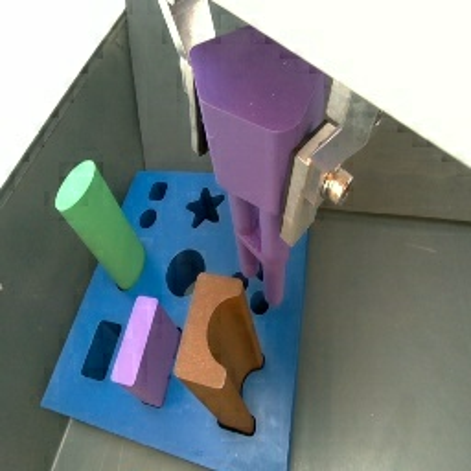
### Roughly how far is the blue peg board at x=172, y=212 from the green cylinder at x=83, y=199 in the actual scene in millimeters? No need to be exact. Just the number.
120

